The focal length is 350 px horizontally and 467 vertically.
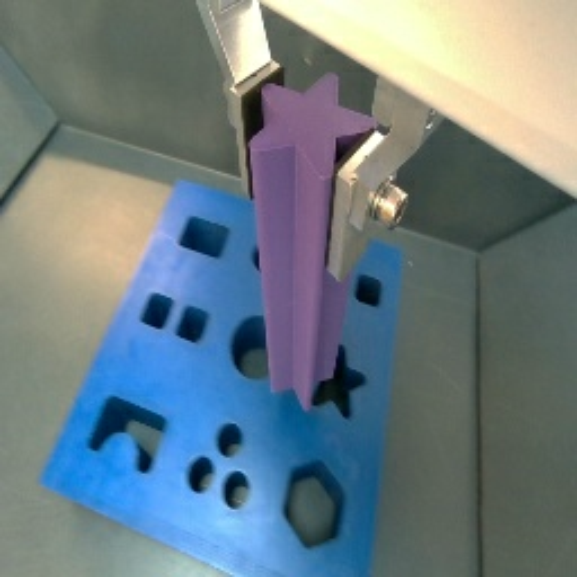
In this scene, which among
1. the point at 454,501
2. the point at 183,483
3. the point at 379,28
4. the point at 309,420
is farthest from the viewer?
the point at 454,501

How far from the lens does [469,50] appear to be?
6.4 cm

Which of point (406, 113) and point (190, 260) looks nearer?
point (406, 113)

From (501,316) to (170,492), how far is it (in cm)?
31.5

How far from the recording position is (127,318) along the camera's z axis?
0.30 meters

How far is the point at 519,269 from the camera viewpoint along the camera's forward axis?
0.34 m

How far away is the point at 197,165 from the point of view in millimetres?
441

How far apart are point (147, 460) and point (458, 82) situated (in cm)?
28.6

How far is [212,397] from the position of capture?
0.27 meters

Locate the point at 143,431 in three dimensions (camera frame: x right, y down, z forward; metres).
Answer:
(-0.121, 0.093, 0.304)

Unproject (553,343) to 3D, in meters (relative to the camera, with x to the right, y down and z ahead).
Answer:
(0.223, 0.034, 0.286)

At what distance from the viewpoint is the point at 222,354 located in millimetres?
286

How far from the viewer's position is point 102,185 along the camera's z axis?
423 mm

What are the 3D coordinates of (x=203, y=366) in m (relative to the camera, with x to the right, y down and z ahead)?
(-0.062, 0.047, 0.281)

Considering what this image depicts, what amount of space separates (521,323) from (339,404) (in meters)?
0.17

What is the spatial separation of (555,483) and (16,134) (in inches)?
23.84

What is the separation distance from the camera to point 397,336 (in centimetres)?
35.2

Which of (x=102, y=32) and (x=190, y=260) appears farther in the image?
(x=102, y=32)

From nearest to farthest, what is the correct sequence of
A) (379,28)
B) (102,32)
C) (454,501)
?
1. (379,28)
2. (454,501)
3. (102,32)

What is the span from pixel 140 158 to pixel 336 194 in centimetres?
40.2

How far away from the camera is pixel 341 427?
265 millimetres

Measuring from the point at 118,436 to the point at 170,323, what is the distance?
7.6 cm
